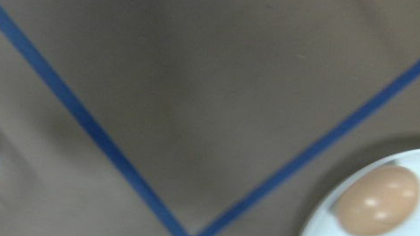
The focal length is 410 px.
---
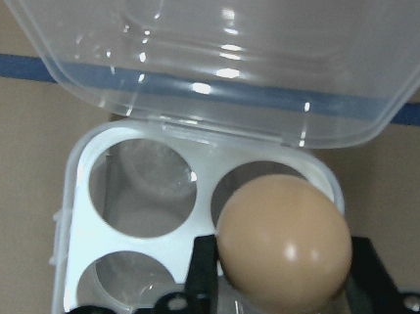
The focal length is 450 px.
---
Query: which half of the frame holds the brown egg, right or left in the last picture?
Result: right
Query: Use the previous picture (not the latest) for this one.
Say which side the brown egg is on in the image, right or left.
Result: right
